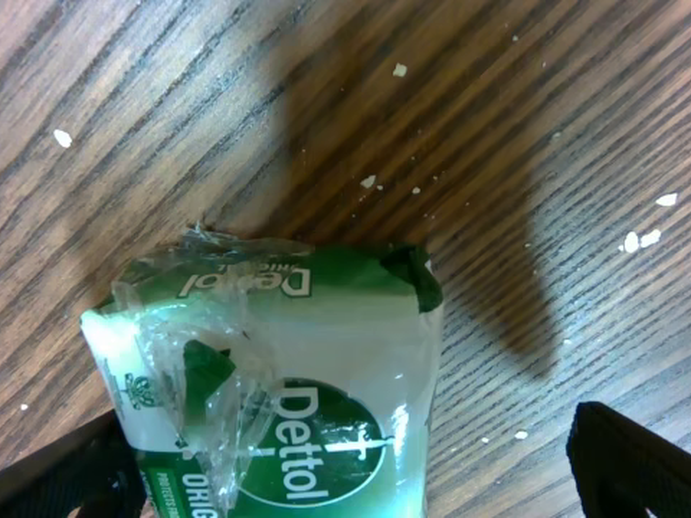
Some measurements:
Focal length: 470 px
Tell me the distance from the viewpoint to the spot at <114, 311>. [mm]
Approximately 71 mm.
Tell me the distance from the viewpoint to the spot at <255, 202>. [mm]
Approximately 88 mm.
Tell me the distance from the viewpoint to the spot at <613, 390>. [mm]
Approximately 108 mm.
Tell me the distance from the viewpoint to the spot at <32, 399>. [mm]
Approximately 109 mm.
